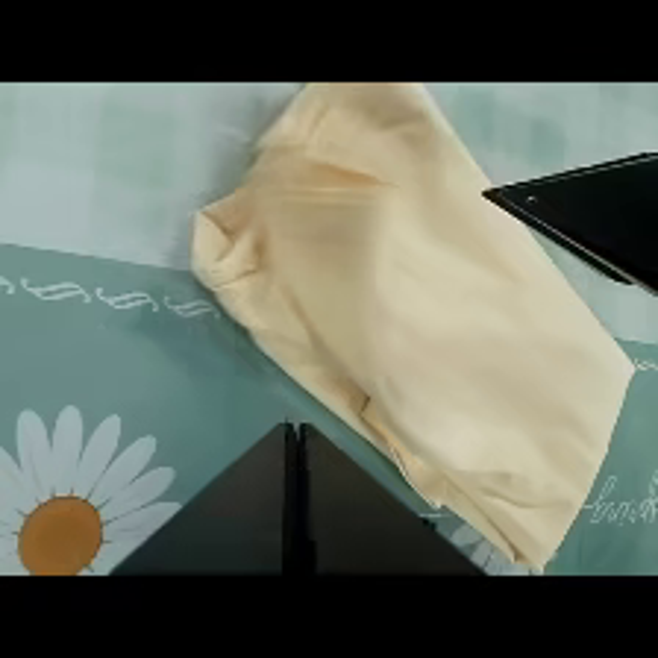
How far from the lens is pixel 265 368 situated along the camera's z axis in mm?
396

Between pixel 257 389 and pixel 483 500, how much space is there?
0.191 metres

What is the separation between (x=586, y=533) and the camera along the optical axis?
0.559 m

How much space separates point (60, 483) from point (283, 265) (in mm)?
168

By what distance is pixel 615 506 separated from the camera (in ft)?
1.908

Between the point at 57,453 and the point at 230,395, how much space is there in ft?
0.313

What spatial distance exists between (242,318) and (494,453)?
8.30 inches

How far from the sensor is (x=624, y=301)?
0.596 metres

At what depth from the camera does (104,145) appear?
34.8 cm

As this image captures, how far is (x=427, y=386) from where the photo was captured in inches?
18.03

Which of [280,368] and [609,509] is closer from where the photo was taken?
[280,368]

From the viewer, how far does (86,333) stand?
34.0cm

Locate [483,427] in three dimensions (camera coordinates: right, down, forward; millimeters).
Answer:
(121, 59, 482)

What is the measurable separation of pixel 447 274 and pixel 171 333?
0.206 m

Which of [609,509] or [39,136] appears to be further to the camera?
[609,509]

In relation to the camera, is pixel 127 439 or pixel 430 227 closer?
pixel 127 439

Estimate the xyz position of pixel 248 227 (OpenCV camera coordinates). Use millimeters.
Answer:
(-32, -63, 393)

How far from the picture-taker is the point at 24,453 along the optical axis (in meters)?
0.322

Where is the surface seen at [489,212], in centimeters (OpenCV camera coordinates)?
(13.0, -9.1, 50.3)

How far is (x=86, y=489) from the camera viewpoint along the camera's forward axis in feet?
1.105

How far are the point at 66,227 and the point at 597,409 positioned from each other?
0.416m
